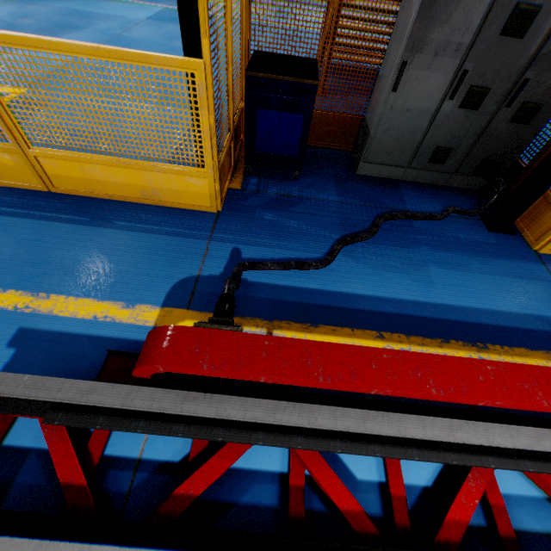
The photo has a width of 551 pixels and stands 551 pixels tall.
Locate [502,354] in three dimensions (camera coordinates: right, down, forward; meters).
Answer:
(2.08, 0.72, 2.53)

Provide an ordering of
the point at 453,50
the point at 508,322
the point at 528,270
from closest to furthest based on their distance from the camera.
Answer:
the point at 508,322 < the point at 453,50 < the point at 528,270

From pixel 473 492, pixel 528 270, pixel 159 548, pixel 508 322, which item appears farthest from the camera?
pixel 528 270

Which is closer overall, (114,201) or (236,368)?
(236,368)

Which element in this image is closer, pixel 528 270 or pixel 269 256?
pixel 269 256

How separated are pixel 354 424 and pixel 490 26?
158 inches

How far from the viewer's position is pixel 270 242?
10.3 feet

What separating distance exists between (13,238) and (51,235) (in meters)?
0.33

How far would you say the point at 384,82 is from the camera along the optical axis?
11.2 feet

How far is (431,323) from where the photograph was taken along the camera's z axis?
266 centimetres

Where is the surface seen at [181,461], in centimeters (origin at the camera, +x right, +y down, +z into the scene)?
(-62, 122, 181)

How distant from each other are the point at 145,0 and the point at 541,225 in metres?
14.3

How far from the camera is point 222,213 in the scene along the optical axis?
3.34 m

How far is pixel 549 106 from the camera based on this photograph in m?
3.30

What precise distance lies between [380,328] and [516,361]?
1.24 m

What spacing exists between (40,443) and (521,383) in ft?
10.1

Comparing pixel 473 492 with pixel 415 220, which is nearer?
pixel 473 492

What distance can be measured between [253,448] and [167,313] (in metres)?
1.30

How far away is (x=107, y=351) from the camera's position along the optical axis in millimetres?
2195

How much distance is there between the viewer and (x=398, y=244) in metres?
3.31

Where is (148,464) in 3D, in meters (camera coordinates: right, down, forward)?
(-0.82, 1.22, 1.78)

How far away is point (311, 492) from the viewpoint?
1774 millimetres

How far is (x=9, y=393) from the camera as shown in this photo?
1.61 metres
